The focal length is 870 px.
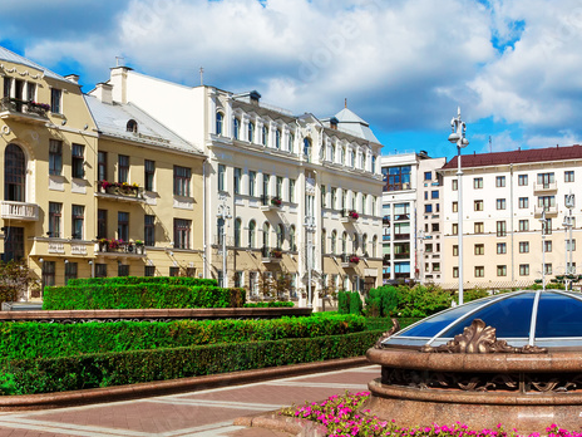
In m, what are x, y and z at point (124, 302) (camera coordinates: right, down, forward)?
(-4.79, 2.40, 24.92)

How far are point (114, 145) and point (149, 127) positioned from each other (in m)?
5.61

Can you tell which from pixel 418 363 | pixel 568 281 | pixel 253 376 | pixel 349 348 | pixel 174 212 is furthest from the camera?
pixel 568 281

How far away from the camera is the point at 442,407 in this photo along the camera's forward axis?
10.6 m

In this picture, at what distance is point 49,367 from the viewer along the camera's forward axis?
613 inches

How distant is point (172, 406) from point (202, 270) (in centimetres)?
3766

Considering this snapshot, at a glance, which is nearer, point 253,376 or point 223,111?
point 253,376

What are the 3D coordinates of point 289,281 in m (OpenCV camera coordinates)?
(-0.15, 4.11, 56.52)

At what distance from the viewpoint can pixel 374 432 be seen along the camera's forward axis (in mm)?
10480

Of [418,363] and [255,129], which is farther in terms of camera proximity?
[255,129]

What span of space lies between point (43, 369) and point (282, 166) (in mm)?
46159

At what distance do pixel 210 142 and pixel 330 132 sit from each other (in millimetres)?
15027

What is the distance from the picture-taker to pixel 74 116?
44.8 meters

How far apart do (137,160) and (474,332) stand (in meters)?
40.3

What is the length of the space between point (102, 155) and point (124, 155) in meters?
1.68

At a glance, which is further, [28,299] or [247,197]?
[247,197]

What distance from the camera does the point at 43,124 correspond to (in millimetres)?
42218

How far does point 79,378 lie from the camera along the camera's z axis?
635 inches

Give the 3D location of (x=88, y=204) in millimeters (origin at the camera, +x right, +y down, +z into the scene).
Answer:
(-10574, -750, 45137)

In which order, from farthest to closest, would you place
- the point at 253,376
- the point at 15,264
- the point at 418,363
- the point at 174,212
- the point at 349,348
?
the point at 174,212, the point at 15,264, the point at 349,348, the point at 253,376, the point at 418,363

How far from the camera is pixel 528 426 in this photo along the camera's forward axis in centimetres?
1008

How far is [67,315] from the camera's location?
23507mm

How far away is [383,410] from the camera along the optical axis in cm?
1138
